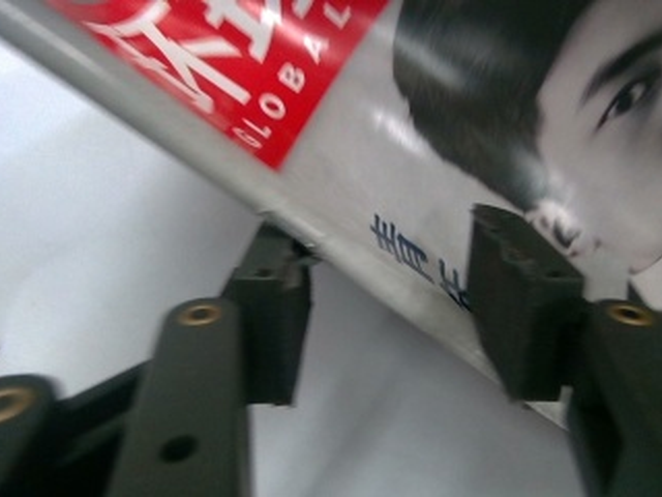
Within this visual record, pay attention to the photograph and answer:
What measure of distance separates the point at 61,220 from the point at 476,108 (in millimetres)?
166

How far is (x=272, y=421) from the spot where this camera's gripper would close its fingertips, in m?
0.076

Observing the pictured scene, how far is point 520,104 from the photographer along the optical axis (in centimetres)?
9.8

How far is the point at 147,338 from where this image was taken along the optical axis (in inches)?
6.46

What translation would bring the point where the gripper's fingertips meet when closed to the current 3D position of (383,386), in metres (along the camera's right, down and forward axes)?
(0.001, 0.043, 0.048)

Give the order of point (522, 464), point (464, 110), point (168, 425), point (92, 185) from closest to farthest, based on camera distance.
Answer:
1. point (168, 425)
2. point (464, 110)
3. point (522, 464)
4. point (92, 185)

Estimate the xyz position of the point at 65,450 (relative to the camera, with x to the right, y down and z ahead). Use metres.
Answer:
(-0.034, 0.026, 0.060)

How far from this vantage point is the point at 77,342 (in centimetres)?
16.2

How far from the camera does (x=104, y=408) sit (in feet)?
0.214

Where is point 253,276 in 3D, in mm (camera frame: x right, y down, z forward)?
(-13, 5, 80)

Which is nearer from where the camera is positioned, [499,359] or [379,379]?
[499,359]

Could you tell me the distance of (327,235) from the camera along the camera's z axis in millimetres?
93

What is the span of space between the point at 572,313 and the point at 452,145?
5.4cm

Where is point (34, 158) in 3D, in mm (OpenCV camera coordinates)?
(-127, -39, 200)

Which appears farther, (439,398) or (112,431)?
(439,398)

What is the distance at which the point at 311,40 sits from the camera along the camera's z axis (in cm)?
10.6

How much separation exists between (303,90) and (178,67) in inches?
1.08

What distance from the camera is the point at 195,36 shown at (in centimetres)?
9.7

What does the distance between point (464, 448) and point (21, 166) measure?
0.210 metres

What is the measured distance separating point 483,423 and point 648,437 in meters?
0.115

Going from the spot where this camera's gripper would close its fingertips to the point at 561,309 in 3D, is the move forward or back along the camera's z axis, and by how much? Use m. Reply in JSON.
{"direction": "back", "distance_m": 0.041}

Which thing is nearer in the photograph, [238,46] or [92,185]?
[238,46]

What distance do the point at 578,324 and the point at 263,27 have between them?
0.085 metres

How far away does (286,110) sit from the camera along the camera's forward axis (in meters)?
0.106

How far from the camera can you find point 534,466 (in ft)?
0.487

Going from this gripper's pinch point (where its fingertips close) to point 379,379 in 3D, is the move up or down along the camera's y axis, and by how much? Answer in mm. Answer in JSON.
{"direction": "down", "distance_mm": 41}

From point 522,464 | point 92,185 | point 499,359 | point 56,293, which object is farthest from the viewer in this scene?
point 92,185
